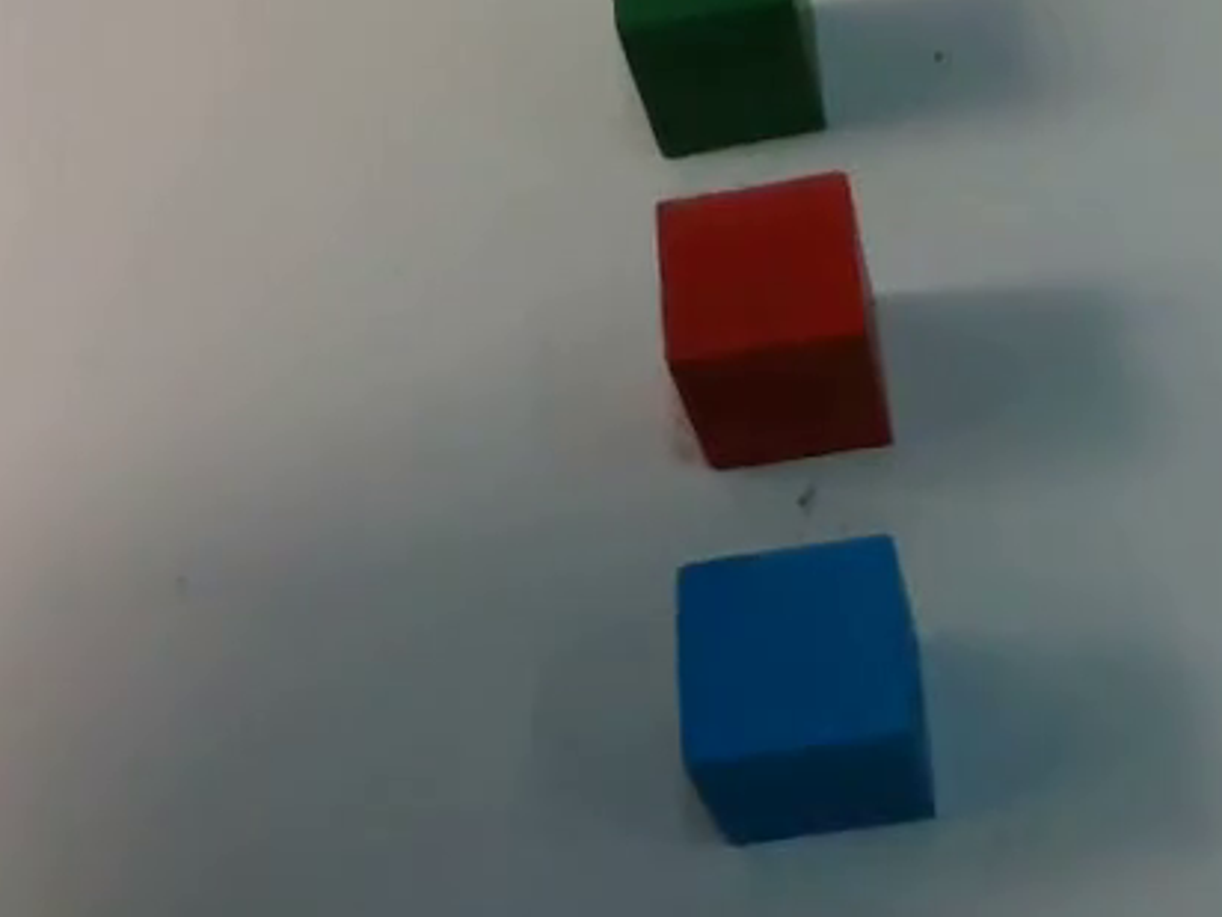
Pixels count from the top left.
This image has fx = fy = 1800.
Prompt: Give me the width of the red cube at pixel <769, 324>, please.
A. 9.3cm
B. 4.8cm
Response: B. 4.8cm

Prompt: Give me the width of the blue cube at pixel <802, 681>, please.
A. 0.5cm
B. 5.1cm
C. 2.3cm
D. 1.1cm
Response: B. 5.1cm

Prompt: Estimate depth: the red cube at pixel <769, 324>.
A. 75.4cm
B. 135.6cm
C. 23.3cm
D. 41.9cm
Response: D. 41.9cm

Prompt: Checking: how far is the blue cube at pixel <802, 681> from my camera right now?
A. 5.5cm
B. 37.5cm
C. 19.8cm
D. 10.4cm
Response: B. 37.5cm

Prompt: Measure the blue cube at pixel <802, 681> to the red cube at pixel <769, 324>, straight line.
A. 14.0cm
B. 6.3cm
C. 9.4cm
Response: C. 9.4cm

